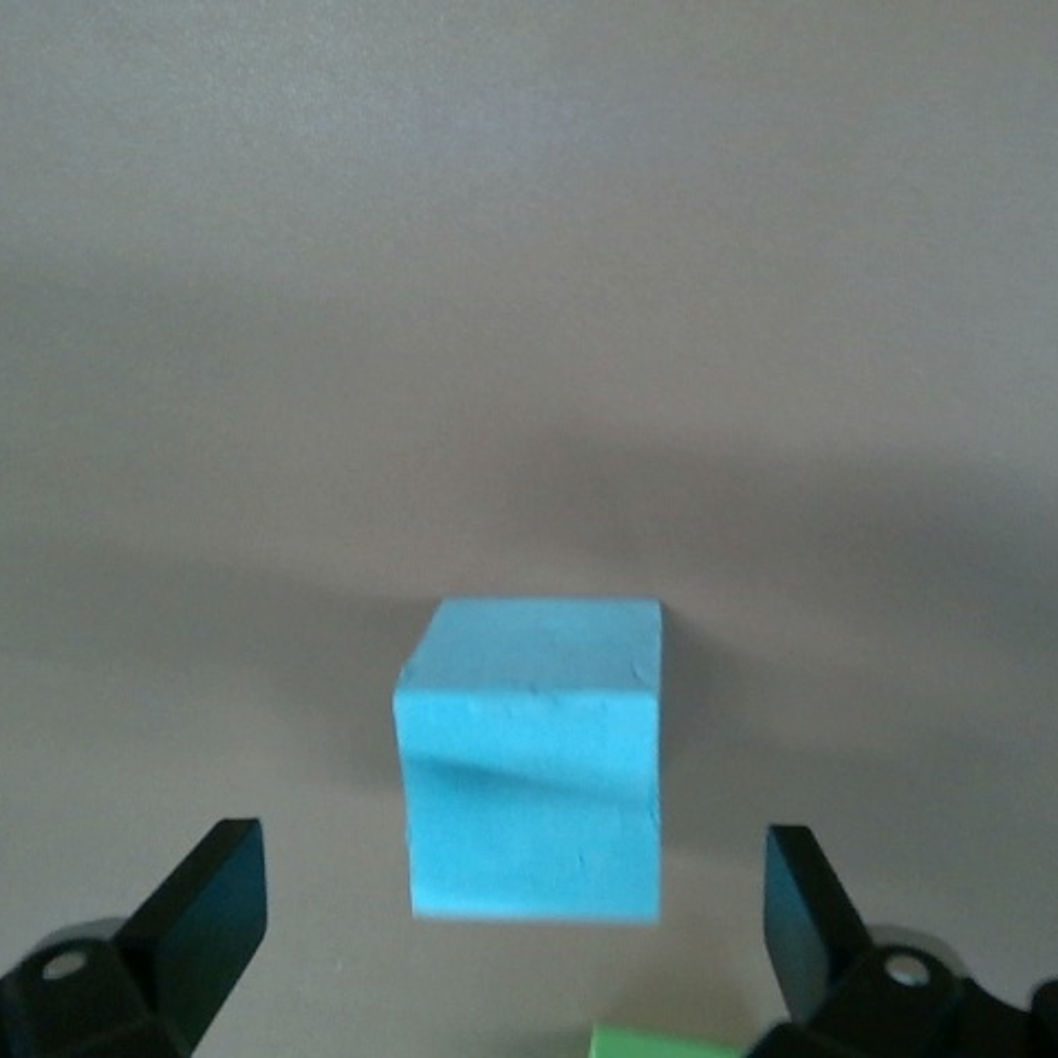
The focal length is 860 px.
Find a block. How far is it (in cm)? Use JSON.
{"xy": [525, 704], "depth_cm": 18.1}
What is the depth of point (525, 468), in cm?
22.8
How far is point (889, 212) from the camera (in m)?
0.203
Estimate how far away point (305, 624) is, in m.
0.246
